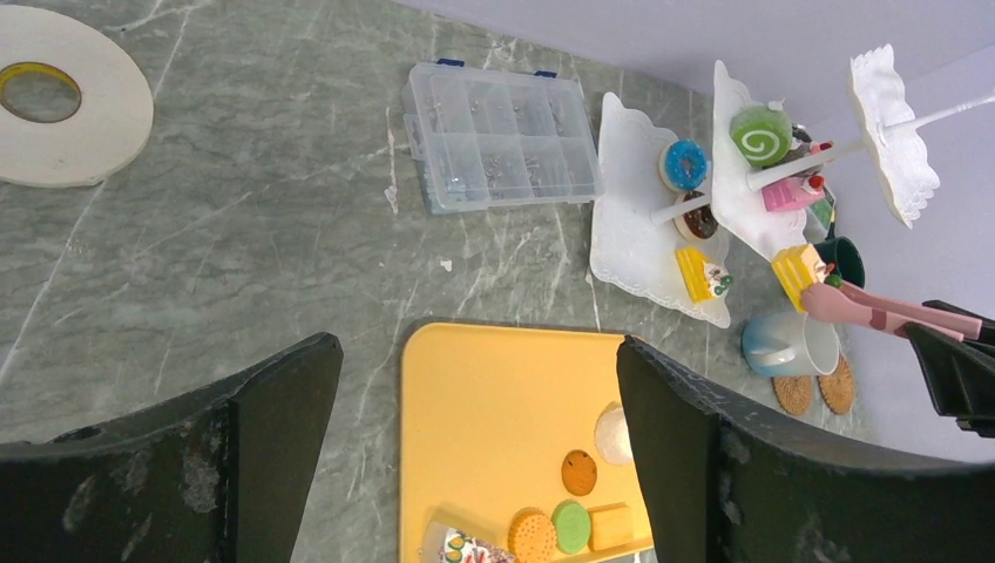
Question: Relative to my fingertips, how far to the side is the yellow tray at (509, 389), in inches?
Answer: 0.7in right

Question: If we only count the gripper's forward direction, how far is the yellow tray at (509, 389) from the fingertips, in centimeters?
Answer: 14.5cm

